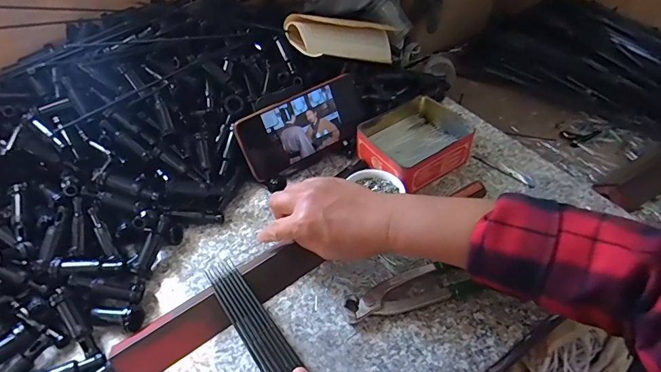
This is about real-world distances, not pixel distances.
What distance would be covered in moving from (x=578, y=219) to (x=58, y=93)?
580mm

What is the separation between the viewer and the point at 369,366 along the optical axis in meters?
0.356

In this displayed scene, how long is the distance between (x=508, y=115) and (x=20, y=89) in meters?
0.693

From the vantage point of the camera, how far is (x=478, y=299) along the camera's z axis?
397 mm

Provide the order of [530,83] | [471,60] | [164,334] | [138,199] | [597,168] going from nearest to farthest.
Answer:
[164,334], [138,199], [597,168], [530,83], [471,60]

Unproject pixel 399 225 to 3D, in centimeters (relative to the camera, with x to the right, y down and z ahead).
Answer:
(6.0, 3.4, 34.8)

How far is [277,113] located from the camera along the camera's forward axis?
0.478 m

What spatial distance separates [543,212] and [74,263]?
43.0 centimetres

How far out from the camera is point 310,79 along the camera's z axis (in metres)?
0.547

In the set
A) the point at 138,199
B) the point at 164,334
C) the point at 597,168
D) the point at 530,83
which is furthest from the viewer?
the point at 530,83

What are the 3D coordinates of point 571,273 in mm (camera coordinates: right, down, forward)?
(176, 64, 293)

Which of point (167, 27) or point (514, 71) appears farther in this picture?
point (514, 71)

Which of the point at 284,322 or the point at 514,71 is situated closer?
the point at 284,322

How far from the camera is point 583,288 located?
289mm

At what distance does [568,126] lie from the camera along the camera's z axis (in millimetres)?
611

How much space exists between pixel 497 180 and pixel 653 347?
26.3 centimetres

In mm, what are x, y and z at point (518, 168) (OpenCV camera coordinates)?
(242, -23, 518)

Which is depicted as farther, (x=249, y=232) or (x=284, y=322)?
(x=249, y=232)

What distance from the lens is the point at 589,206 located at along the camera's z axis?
1.554 ft

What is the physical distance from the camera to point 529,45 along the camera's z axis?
697mm

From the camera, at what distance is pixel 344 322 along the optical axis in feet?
1.258

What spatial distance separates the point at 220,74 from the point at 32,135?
223 millimetres

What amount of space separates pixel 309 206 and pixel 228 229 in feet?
0.495
